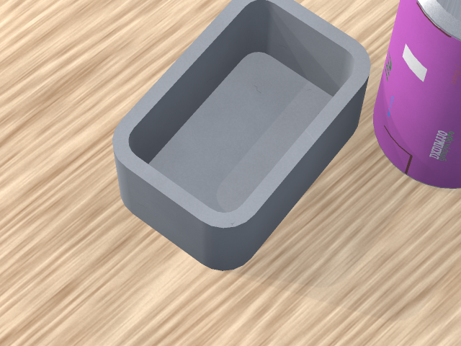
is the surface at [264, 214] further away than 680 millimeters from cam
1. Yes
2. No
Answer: 2
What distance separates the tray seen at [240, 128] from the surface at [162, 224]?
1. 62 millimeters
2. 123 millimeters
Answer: 1
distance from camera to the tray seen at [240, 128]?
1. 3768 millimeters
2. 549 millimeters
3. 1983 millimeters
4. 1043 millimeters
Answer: 2
